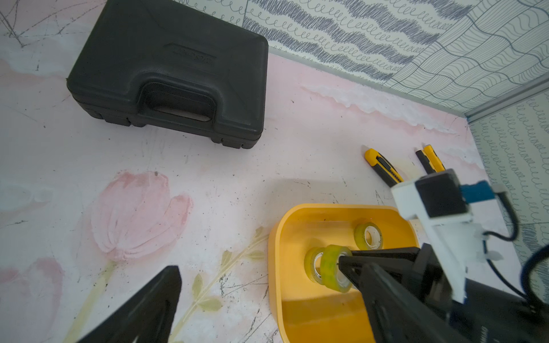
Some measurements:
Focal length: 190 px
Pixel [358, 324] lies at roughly 0.28 meters from the camera.
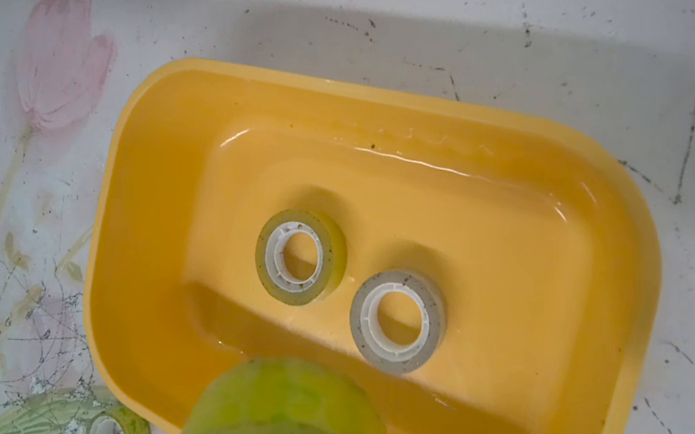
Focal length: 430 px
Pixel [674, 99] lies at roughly 0.19 meters from the camera.
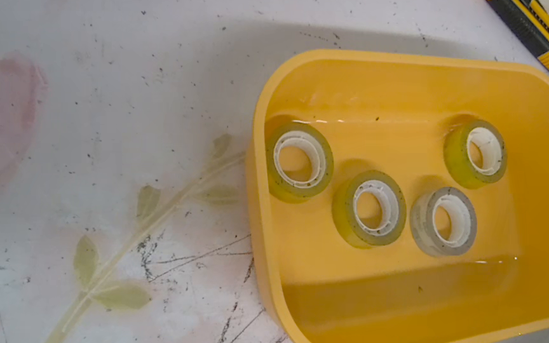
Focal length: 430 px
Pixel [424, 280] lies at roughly 0.30 meters from the camera.
